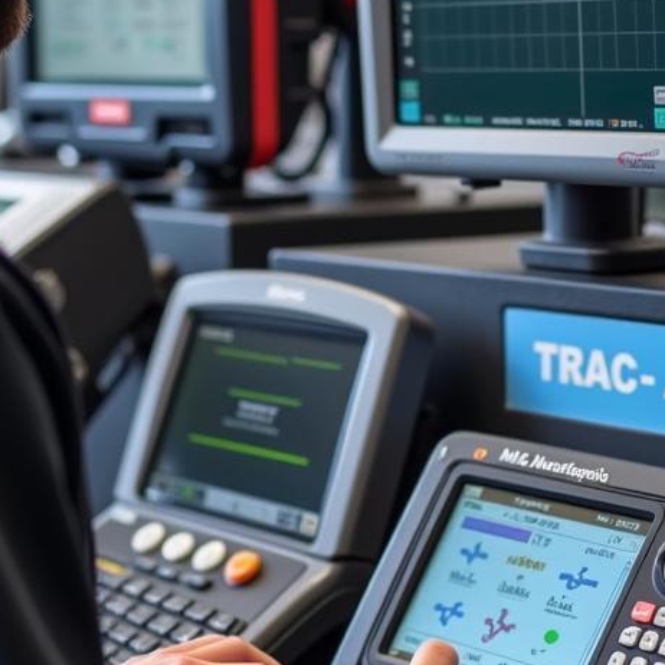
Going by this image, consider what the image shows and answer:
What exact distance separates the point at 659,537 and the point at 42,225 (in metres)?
0.81

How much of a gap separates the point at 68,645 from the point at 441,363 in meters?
0.73

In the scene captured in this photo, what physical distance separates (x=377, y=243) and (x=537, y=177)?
52 centimetres

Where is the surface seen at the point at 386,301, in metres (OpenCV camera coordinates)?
(0.04, -0.02, 1.35)

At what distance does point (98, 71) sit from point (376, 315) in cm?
76

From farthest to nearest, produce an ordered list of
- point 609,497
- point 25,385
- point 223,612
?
point 223,612, point 609,497, point 25,385

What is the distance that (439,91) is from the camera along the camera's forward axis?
4.47 feet

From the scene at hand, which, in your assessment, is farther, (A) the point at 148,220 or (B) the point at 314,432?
(A) the point at 148,220

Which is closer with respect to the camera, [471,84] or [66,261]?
[471,84]

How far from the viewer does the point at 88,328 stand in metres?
1.70

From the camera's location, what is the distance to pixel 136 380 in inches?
73.5

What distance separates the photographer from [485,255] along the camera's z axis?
4.89ft

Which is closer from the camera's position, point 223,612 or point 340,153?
point 223,612

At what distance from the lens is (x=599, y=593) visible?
1.06m

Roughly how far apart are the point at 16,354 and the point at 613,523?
48cm

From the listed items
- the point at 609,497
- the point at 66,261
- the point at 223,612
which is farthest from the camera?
the point at 66,261

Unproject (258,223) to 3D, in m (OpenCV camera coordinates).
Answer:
(-0.07, -0.10, 1.77)

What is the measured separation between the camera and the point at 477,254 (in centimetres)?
151

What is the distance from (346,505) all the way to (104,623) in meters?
0.20

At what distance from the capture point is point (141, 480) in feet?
4.94

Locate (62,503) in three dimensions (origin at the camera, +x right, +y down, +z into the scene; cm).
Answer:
(-10, 7, 72)

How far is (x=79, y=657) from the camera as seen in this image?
0.72 metres

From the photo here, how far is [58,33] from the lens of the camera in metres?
2.06
